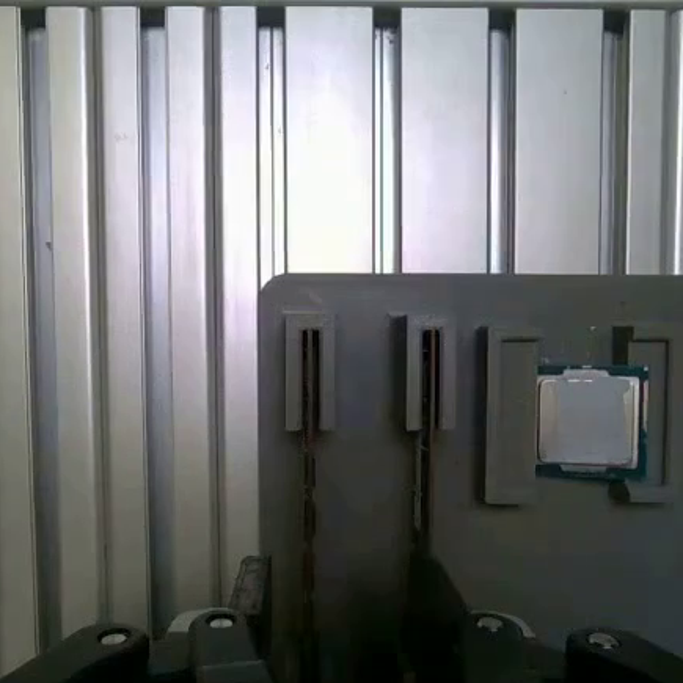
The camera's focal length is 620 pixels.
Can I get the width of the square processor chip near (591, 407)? 33 millimetres
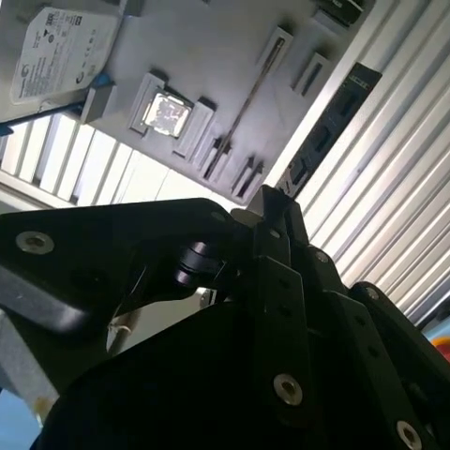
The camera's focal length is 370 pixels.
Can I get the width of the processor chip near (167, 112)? 34 millimetres
